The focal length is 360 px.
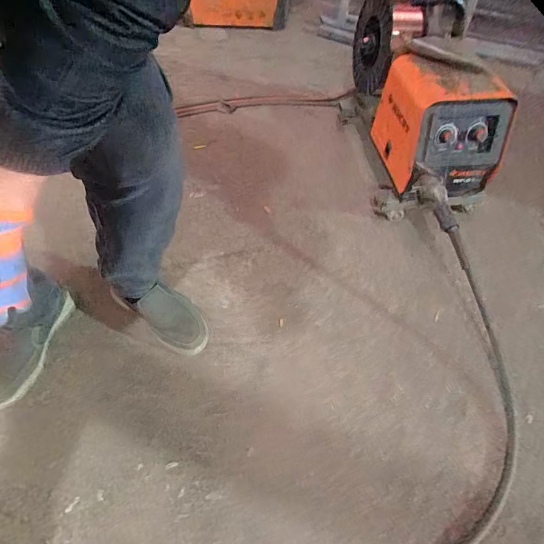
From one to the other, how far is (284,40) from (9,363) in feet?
5.252

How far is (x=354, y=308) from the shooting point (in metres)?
0.813

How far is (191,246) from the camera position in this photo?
90.8 centimetres

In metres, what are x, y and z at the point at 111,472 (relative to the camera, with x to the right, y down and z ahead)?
(-0.282, 0.352, 0.626)

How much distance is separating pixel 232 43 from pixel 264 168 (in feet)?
2.343

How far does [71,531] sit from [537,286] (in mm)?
1024

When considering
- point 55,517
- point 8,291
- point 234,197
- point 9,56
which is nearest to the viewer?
point 9,56

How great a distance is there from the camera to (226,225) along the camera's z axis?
0.954 metres

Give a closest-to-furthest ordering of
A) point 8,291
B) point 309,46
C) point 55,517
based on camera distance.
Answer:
point 8,291 → point 55,517 → point 309,46

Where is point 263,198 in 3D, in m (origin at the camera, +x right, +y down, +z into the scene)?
(-0.023, -0.209, 1.011)

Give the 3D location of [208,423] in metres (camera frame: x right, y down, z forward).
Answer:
(-0.120, 0.287, 0.672)

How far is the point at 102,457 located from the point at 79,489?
2.18 inches

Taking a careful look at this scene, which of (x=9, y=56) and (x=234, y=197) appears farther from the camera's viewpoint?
(x=234, y=197)

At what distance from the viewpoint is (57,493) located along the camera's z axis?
60.3cm

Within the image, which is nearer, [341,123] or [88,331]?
[88,331]

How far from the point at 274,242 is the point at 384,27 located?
2.009 ft

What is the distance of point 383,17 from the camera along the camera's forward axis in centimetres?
92.1

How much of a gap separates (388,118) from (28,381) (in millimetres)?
964

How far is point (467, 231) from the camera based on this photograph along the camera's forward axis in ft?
3.375

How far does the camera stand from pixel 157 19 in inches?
12.40

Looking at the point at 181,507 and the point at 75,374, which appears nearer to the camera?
the point at 181,507

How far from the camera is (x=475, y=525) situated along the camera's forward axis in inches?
23.15

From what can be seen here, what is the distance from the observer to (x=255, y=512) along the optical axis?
589 mm
